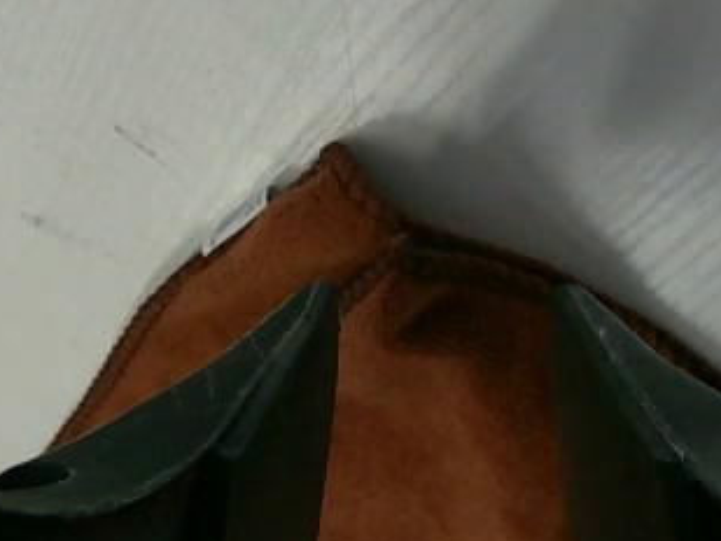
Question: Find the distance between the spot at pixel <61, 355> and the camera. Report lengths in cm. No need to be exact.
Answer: About 26 cm.

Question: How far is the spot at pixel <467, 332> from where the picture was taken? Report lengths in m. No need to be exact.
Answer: About 0.18 m.

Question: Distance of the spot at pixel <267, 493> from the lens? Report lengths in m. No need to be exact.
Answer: About 0.10 m.

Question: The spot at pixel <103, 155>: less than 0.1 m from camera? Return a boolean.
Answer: False

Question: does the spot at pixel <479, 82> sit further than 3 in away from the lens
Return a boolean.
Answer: True

